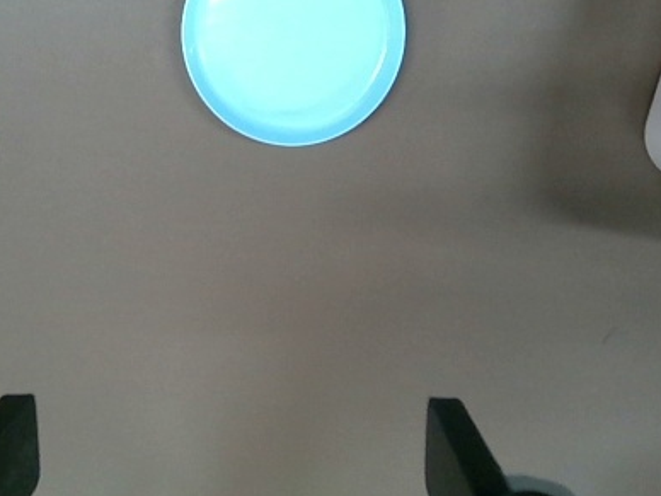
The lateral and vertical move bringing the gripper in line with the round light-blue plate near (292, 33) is 1.0 inches to the right and 6.1 inches up.
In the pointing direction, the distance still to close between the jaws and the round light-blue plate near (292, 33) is 16.1 inches.
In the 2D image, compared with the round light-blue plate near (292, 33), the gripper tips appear lower.
